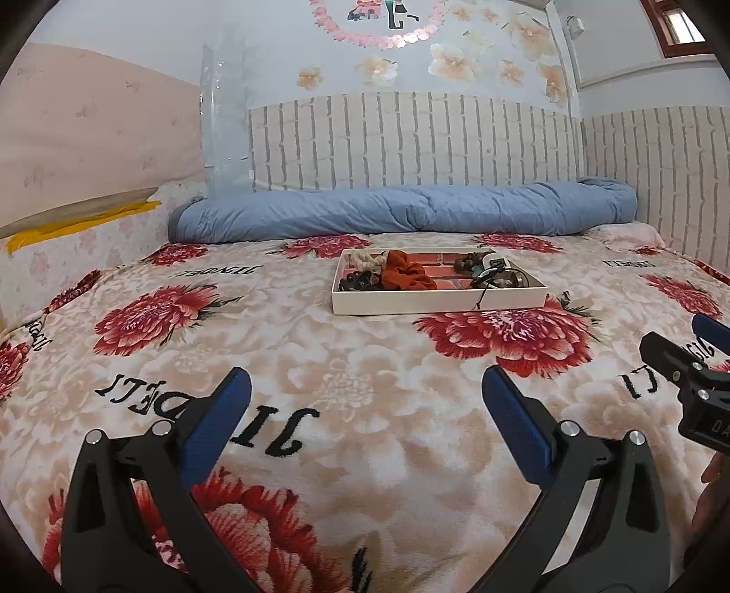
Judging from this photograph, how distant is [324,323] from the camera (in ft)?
1.188

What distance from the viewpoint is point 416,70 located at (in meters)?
1.057

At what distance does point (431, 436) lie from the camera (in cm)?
19.3

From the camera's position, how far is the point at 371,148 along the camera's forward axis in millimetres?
1227

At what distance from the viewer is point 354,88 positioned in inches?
43.65

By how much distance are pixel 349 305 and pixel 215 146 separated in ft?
4.435

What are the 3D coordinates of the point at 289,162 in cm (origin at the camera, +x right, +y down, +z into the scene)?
(-37.4, -63.1, 125.5)

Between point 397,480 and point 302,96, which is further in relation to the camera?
point 302,96

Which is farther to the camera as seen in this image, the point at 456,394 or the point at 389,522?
the point at 456,394

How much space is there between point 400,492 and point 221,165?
154.6cm

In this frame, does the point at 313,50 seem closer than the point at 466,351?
No

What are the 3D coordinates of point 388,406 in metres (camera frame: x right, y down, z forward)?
(0.020, 0.099, 0.229)

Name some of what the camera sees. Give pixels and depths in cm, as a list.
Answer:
- quilt (402, 214): 90.9 cm

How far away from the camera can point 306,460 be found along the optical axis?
175 millimetres

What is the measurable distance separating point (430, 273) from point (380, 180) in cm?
89.7

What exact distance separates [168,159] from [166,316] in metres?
0.922

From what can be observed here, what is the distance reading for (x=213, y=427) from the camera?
0.075 meters

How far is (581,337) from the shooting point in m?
0.298
